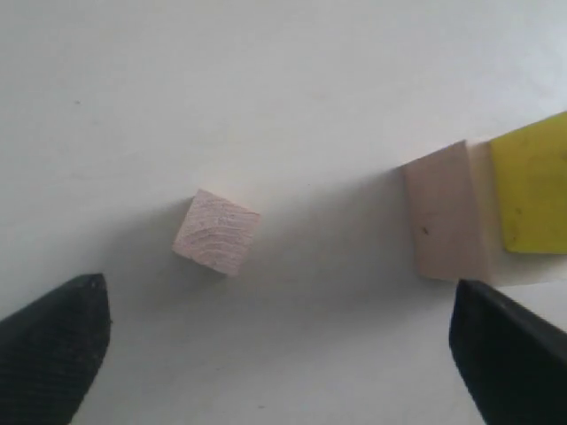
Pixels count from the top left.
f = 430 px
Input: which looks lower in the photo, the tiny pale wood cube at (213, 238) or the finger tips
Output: the finger tips
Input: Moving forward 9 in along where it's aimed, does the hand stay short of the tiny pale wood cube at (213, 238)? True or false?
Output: false
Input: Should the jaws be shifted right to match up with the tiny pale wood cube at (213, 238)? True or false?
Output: false
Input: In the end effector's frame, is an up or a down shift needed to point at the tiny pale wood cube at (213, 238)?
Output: down
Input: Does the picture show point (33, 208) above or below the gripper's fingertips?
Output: above
